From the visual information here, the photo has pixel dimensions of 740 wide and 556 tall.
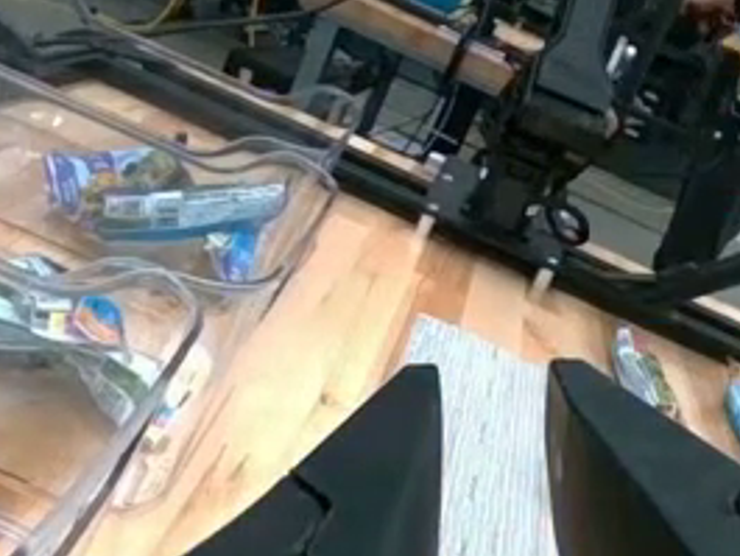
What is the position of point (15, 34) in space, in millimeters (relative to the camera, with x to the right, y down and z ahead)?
(-259, -178, 669)

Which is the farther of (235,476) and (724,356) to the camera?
(724,356)

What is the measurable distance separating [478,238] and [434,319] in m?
0.16

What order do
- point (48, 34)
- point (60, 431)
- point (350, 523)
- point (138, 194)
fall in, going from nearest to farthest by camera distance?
point (350, 523), point (60, 431), point (138, 194), point (48, 34)

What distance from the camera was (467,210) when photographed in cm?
75.4

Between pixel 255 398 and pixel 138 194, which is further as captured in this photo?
pixel 138 194

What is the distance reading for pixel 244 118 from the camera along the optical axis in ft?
2.59

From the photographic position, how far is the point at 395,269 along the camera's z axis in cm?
65.8

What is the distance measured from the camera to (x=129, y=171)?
1.801 feet

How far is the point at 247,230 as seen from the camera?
1.754ft

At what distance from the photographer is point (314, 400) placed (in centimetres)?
45.9

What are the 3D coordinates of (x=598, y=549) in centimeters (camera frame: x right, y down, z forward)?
(2.1, 2.5, 8.3)

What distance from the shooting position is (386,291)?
0.62 m

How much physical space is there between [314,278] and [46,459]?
0.879ft

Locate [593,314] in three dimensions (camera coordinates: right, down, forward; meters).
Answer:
(0.183, 0.030, 0.733)

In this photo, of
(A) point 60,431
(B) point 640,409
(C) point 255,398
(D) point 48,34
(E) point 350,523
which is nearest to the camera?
(E) point 350,523

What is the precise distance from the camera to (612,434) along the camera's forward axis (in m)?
0.08

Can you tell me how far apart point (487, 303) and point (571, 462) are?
1.896 ft

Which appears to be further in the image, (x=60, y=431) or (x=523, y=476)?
(x=523, y=476)

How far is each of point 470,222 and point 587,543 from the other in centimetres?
66.7

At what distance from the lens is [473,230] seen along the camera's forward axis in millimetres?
741

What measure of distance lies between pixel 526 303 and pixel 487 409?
0.626ft

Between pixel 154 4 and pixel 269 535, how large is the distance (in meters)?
3.83
